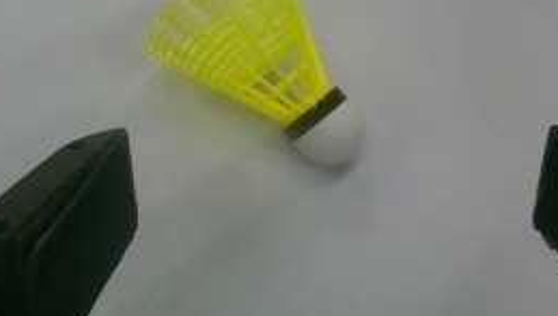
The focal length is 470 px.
- Camera-to-point at (481,110) range? Round it.
- 22 cm
- How far does the yellow shuttlecock at (263,41) lie from the point of view of this shot? Round it.
- 16 cm
- Which one is deeper in the image, the point at (132,97) or the point at (406,76)?
- the point at (406,76)
- Depth of the point at (164,151) from the viewer? Round it.
- 17 cm
- The point at (82,18) — depth? Round it.
- 19 cm
- Which is the far one, the point at (556,69) or the point at (429,231)?
- the point at (556,69)
